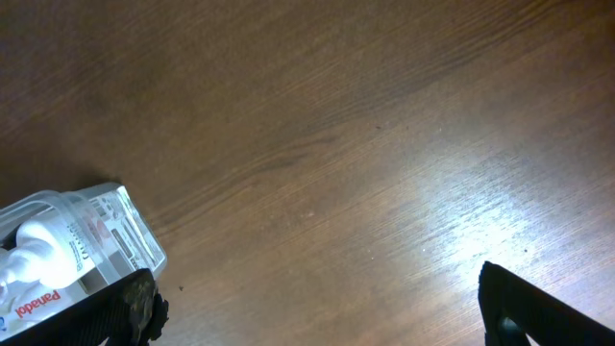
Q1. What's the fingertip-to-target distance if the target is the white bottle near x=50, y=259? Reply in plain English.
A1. Measured at the fingertips, my distance to the white bottle near x=50, y=259 is 252 mm.

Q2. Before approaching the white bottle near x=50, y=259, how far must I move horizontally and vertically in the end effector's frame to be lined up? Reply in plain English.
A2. To center the white bottle near x=50, y=259 on the tool axis, the gripper moves 202 mm to the left and 93 mm down.

